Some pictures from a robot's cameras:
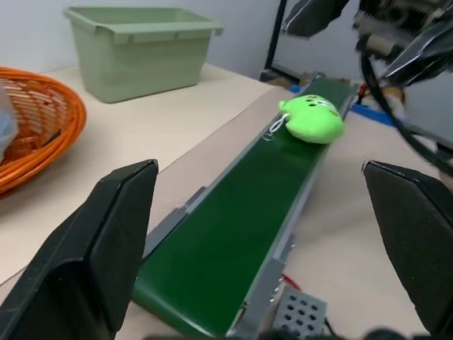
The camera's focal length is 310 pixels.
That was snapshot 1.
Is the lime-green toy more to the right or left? right
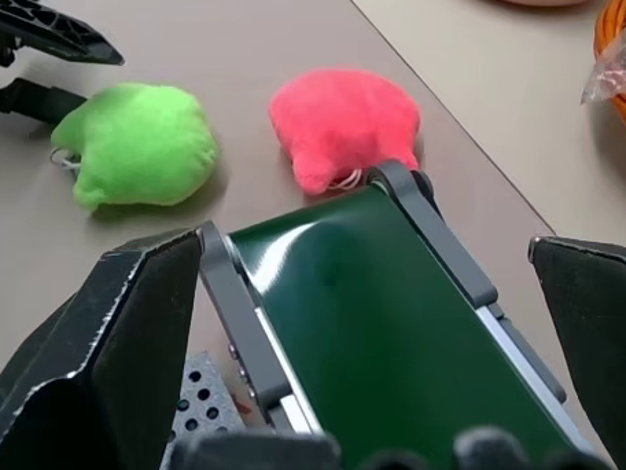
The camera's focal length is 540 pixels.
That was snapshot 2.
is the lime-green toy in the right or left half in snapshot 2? left
